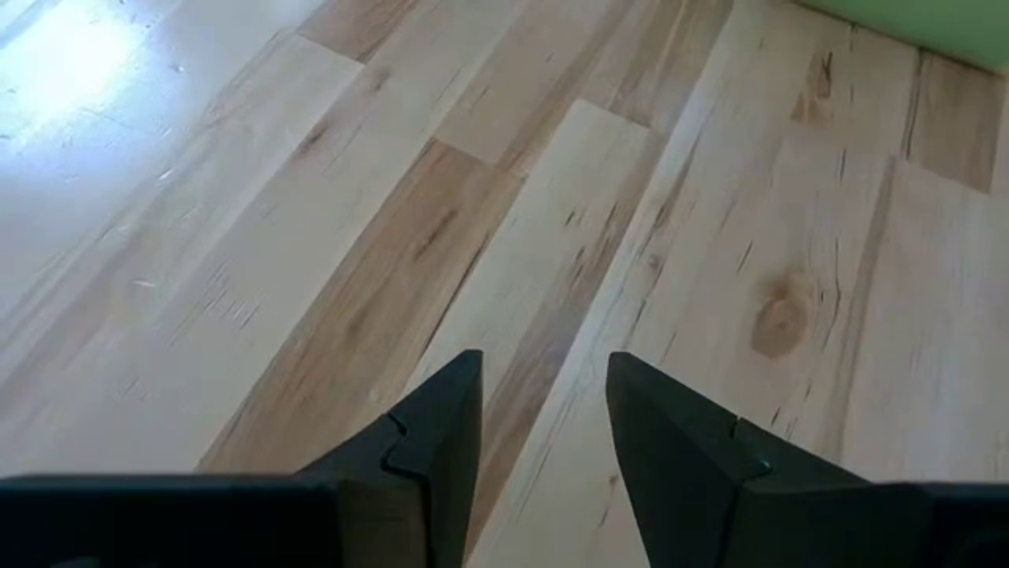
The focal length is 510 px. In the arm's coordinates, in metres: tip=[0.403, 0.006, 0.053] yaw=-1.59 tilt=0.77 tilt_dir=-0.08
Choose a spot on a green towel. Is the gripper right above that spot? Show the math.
Green towel: at (954, 26)
Where the gripper would land: (528, 425)
Offset right in the picture ≈ 0.198 m
Offset up in the picture ≈ 0.178 m
Picture right, in the arm's axes = (cos(yaw), sin(yaw)) = (cos(-1.59), sin(-1.59)) = (-0.019, -1.000)
Picture up, in the arm's axes = (-sin(yaw), cos(yaw)) = (1.000, -0.019)
Move = offset right * picture right + offset up * picture up = 0.198 * (-0.019, -1.000) + 0.178 * (1.000, -0.019) = (0.174, -0.201) m
Target = tip + move = (0.403, 0.006) + (0.174, -0.201) = (0.577, -0.195) m
Length of the move = sqrt(0.174^2 + (-0.201)^2) = 0.266 m
Lined up (within 0.02 m)? 0.266 >= 0.02, so no
